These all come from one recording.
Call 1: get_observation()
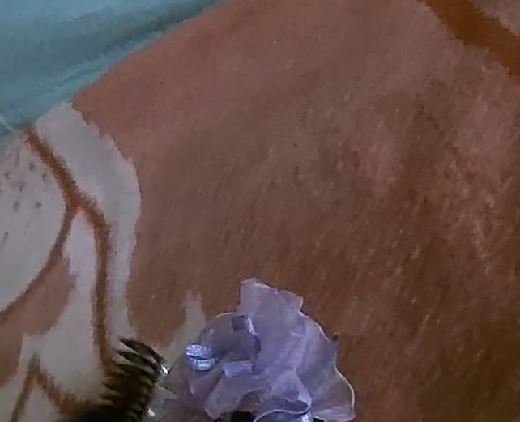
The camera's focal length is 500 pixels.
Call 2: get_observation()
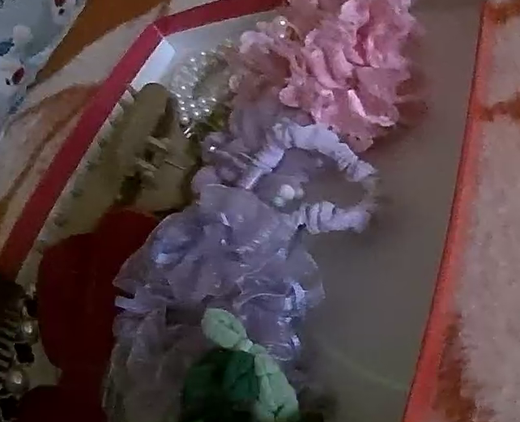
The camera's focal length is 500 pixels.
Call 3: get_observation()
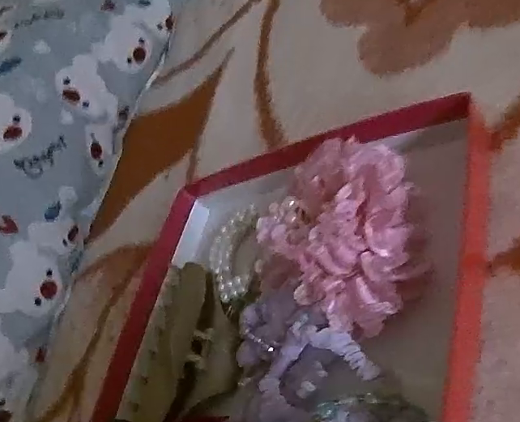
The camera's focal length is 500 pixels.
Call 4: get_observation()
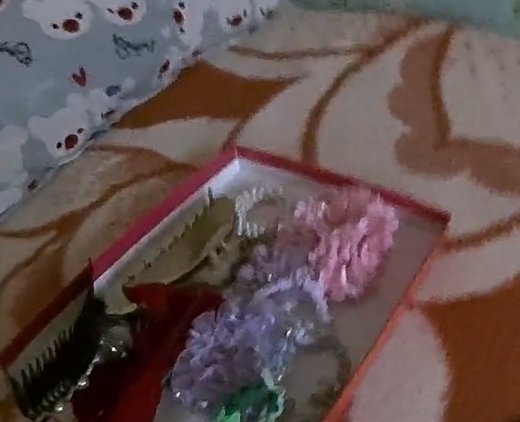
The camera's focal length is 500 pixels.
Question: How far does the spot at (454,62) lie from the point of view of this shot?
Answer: 52.6 cm.

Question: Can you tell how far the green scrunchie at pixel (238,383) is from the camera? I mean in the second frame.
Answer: 11.9 cm.

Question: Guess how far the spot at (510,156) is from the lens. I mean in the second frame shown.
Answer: 16.7 cm.

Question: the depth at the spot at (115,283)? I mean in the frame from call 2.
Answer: 16.5 cm.

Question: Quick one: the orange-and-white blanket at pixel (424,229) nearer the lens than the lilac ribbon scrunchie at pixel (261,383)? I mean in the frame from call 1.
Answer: No.

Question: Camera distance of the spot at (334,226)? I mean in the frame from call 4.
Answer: 35.3 cm.

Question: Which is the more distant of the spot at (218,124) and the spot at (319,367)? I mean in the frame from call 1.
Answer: The spot at (218,124).

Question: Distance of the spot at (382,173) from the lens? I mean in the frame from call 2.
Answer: 17.7 cm.

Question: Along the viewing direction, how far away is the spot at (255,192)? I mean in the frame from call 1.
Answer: 27.5 cm.

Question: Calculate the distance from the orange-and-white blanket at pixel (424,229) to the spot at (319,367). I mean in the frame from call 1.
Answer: 9.4 cm.

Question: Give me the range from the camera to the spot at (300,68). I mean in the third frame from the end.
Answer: 18.4 cm.

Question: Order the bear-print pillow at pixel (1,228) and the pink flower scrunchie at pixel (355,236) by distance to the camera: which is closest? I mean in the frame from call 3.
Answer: The pink flower scrunchie.

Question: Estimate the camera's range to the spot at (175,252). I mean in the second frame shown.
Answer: 15.5 cm.

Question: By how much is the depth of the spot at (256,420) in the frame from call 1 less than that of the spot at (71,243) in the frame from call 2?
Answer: 9.4 cm.

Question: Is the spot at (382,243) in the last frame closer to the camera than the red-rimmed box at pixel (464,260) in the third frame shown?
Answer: No.

